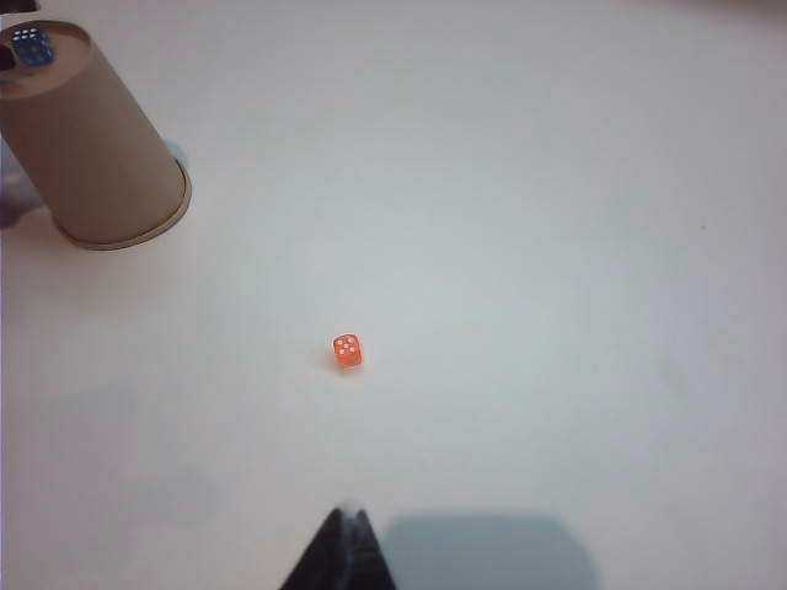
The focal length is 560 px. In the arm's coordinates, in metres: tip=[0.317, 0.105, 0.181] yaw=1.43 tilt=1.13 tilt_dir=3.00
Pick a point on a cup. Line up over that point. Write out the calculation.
Cup: pixel (100, 148)
Spot straight below the gripper: below the image
Error right in the image ~ -0.135 m
Error up in the image ~ 0.175 m
Image right, in the arm's axes = (cos(yaw), sin(yaw)) = (cos(1.43), sin(1.43)) = (0.140, 0.990)
Image up, in the arm's axes = (-sin(yaw), cos(yaw)) = (-0.990, 0.140)
Move = error right * image right + error up * image up = -0.135 * (0.140, 0.990) + 0.175 * (-0.990, 0.140) = (-0.192, -0.109) m
Target = tip + move = (0.317, 0.105) + (-0.192, -0.109) = (0.125, -0.004) m
Distance to move = sqrt((-0.192)**2 + (-0.109)**2) = 0.221 m
Lined up already (within 0.02 m)? 0.221 >= 0.02, so no
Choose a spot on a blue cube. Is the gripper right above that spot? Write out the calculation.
Blue cube: pixel (33, 47)
Spot straight below the gripper: below the image
Error right in the image ~ -0.152 m
Error up in the image ~ 0.194 m
Image right, in the arm's axes = (cos(yaw), sin(yaw)) = (cos(1.43), sin(1.43)) = (0.140, 0.990)
Image up, in the arm's axes = (-sin(yaw), cos(yaw)) = (-0.990, 0.140)
Move = error right * image right + error up * image up = -0.152 * (0.140, 0.990) + 0.194 * (-0.990, 0.140) = (-0.213, -0.123) m
Target = tip + move = (0.317, 0.105) + (-0.213, -0.123) = (0.104, -0.018) m
Distance to move = sqrt((-0.213)**2 + (-0.123)**2) = 0.246 m
Lined up (within 0.02 m)? 0.246 >= 0.02, so no
